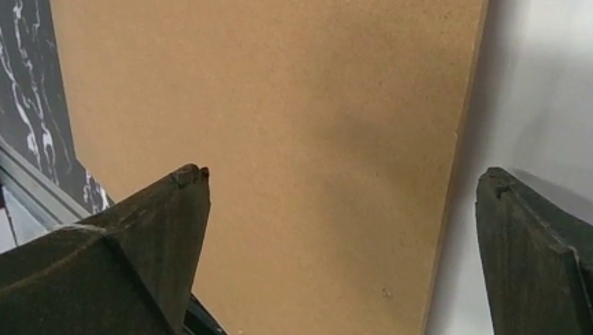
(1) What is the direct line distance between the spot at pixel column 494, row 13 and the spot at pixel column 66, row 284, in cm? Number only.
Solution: 11.6
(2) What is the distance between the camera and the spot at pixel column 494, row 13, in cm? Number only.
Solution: 14.6
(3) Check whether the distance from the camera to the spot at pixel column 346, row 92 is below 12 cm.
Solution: No.
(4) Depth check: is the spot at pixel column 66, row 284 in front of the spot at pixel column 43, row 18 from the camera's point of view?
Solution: Yes.
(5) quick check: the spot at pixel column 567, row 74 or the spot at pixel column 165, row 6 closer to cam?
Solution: spot at pixel column 567, row 74
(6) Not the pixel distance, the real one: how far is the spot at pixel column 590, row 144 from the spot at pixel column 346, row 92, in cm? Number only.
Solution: 7.2
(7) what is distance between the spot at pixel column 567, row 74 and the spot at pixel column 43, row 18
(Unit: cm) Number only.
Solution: 35.2
